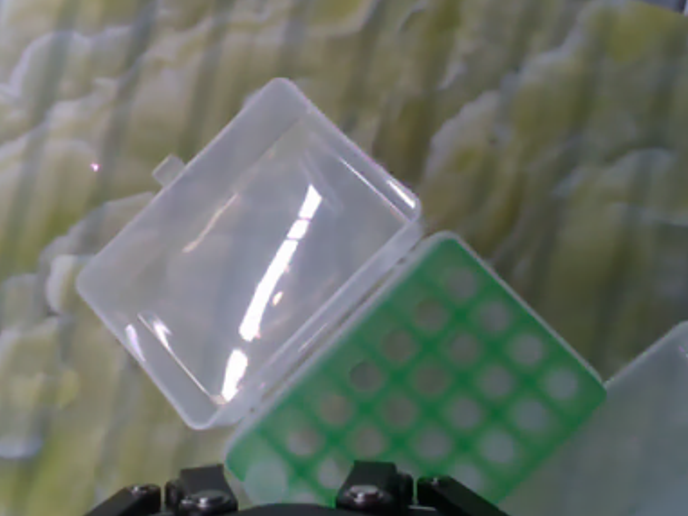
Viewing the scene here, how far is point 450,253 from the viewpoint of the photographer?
305 mm

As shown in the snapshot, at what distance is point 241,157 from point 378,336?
6.56 inches

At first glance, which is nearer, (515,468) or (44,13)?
(515,468)

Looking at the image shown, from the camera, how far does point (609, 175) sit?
443mm

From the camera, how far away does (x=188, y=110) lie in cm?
43.2

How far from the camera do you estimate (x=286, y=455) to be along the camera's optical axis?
30.2 centimetres

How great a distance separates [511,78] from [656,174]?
9.2cm

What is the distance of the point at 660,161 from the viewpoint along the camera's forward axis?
44.4cm

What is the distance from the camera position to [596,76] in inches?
17.39

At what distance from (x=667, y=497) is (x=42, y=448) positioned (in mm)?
332

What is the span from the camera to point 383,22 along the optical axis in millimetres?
436

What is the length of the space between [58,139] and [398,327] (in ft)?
0.758

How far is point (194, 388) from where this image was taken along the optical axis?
1.413ft

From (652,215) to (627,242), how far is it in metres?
0.020

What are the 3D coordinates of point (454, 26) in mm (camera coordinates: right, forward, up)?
(58, 438, 124)

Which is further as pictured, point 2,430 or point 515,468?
point 2,430

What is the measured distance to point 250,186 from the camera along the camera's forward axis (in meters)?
0.432

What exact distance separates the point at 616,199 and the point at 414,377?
0.198 metres

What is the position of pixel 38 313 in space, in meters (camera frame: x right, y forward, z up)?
(-0.163, 0.430, -0.030)

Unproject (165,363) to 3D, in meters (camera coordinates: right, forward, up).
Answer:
(-0.095, 0.430, -0.056)

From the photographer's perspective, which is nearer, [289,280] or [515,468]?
[515,468]
